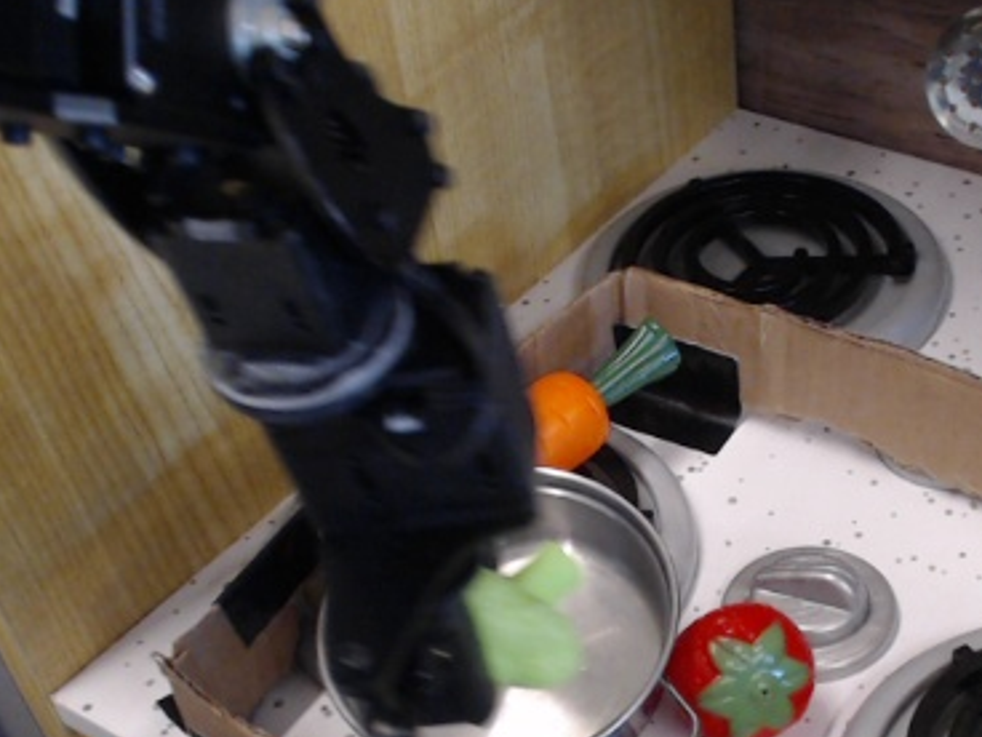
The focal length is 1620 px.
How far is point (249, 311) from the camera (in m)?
0.289
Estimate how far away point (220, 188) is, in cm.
27.9
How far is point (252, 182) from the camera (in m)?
0.279
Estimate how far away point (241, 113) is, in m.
0.242
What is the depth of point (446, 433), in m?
0.312
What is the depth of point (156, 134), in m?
0.234
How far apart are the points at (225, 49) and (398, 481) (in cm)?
10.5
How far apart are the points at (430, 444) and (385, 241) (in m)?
0.043
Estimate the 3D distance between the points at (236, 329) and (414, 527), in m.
0.058
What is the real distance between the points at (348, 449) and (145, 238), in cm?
5.3
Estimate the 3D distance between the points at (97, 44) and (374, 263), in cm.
7.2
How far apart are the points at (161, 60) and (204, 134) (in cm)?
1.4
